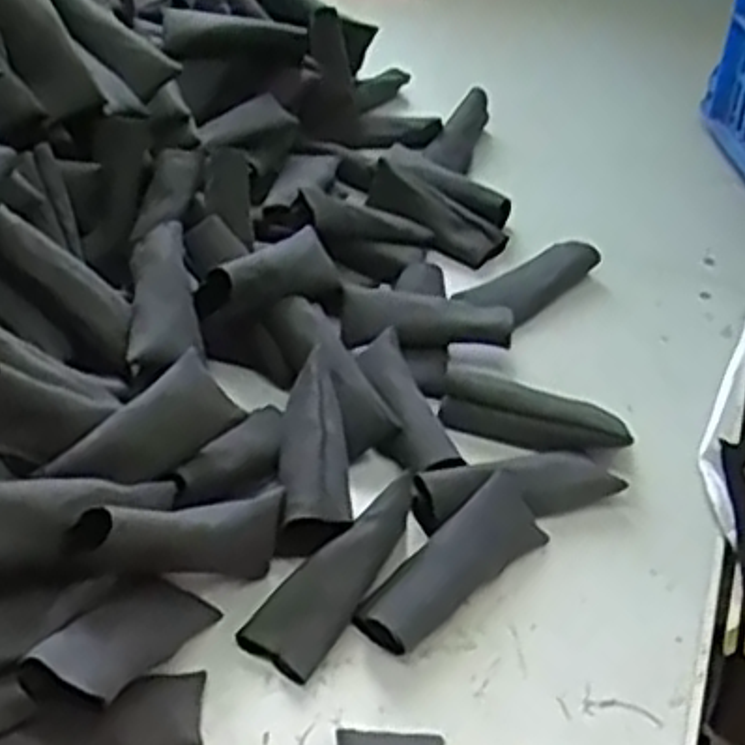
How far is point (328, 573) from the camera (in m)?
0.488
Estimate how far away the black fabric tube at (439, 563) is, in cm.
51.0
